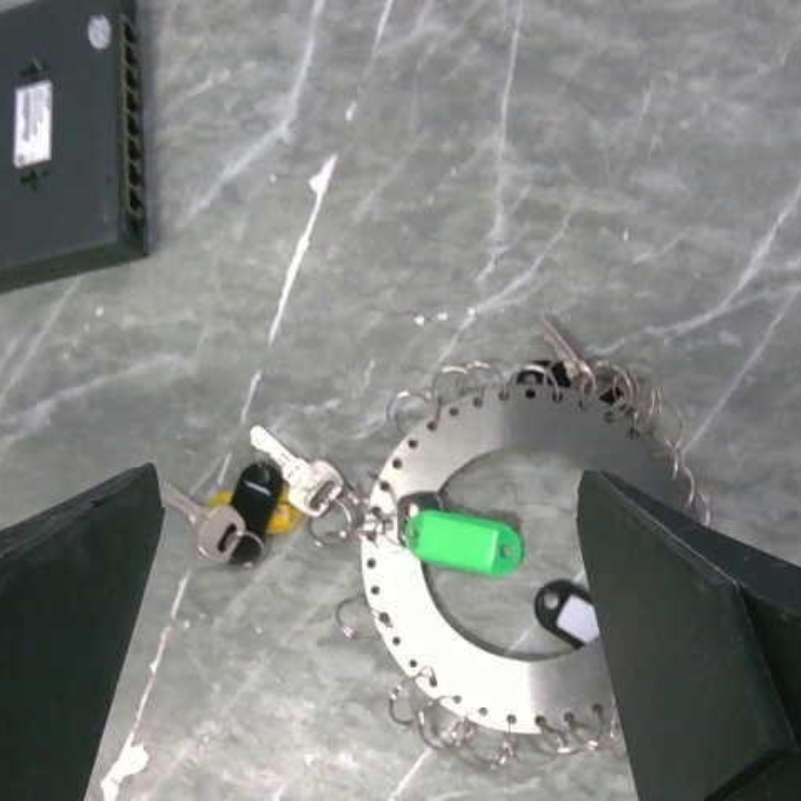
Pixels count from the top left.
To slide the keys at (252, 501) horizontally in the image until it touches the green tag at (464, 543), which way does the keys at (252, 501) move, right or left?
right
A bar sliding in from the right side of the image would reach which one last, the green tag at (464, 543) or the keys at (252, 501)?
the keys
